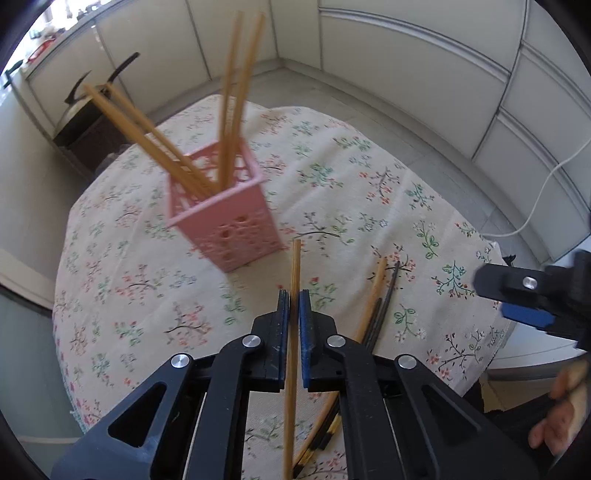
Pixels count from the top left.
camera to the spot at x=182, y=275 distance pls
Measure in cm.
23.0 cm

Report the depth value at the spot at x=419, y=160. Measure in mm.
632 mm

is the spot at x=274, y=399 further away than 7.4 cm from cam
yep

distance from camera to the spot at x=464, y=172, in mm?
586 mm

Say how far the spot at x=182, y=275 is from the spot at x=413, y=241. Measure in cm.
25.8 cm

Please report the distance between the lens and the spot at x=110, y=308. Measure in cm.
21.4 cm

